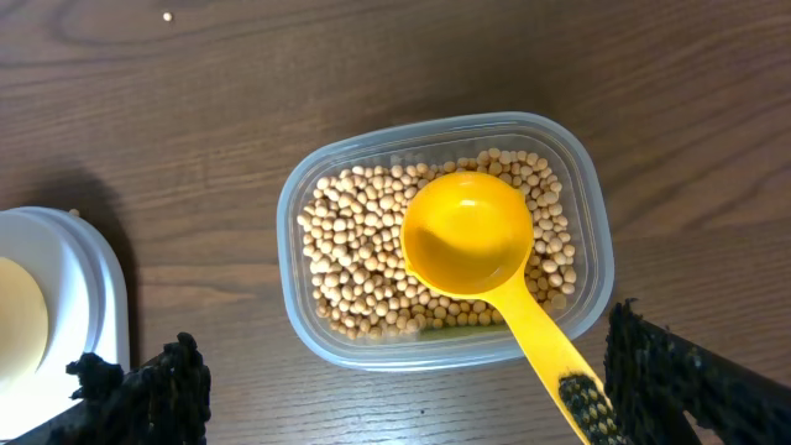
**Question:** Can you see if the yellow scoop at (469, 233) is left of the fingertips?
**Answer:** No

**Question:** camera to the yellow scoop at (469, 233) distance pls
[centimetres]
**Answer:** 21.4 cm

